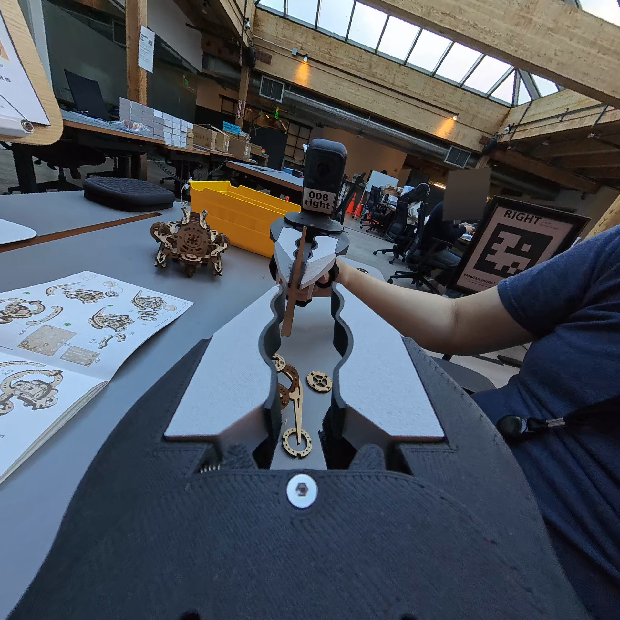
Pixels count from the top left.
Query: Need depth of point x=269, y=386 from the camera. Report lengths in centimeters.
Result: 8 centimeters
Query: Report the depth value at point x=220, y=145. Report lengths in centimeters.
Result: 439 centimeters
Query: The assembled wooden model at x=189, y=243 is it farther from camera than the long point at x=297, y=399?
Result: Yes
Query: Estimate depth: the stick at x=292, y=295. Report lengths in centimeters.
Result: 22 centimeters
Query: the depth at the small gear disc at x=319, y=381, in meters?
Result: 0.29 meters
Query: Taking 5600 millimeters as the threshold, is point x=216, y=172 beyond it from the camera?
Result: No
